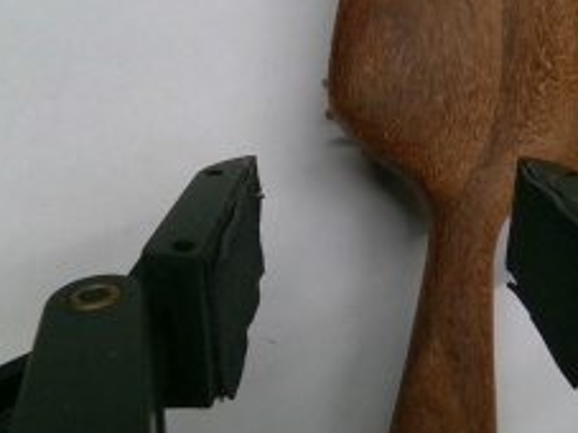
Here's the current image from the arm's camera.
range offset point [1, 133] behind point [398, 57]	26 millimeters.
point [1, 202] range from camera	160 millimeters.
Euclidean point [189, 159]–point [1, 133]	53 millimeters.
estimated 3D distance, point [314, 301] to point [1, 202]	90 millimeters.
depth at point [299, 118]	176 millimeters.
point [146, 169] camera range	166 millimeters.
